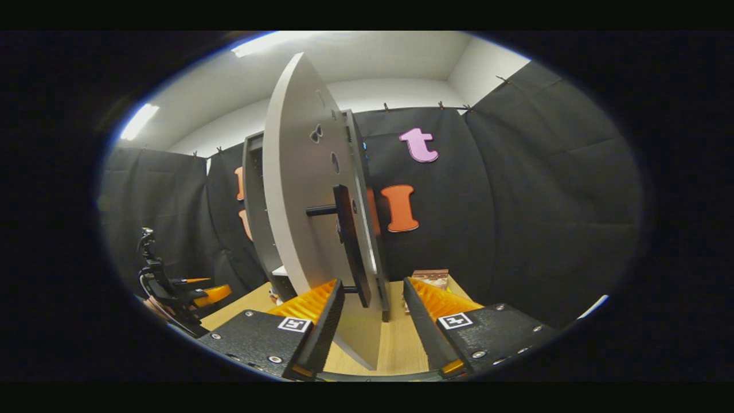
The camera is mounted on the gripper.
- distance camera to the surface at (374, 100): 57.2 inches
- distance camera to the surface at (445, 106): 39.8 inches
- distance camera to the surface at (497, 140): 31.5 inches
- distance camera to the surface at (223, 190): 42.1 inches
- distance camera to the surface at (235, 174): 43.3 inches
